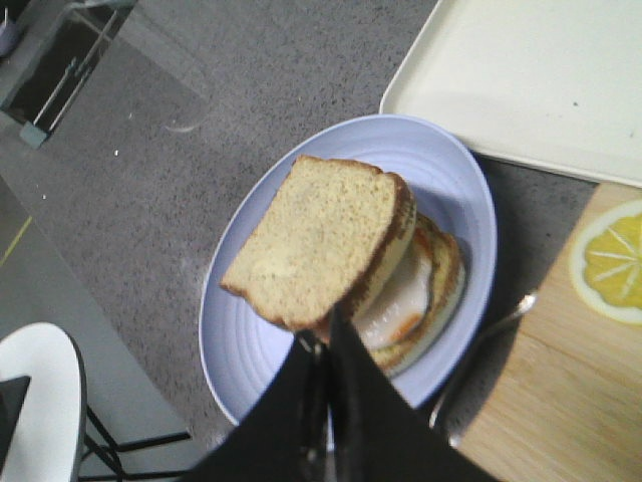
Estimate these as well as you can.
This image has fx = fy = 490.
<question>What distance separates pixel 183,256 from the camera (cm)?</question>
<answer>45.1</answer>
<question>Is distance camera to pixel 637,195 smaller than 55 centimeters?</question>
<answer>Yes</answer>
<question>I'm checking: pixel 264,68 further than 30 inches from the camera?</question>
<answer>No</answer>
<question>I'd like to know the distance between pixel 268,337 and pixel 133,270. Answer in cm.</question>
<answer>20.7</answer>
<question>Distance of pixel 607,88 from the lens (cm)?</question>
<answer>27.4</answer>
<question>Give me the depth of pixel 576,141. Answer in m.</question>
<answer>0.271</answer>
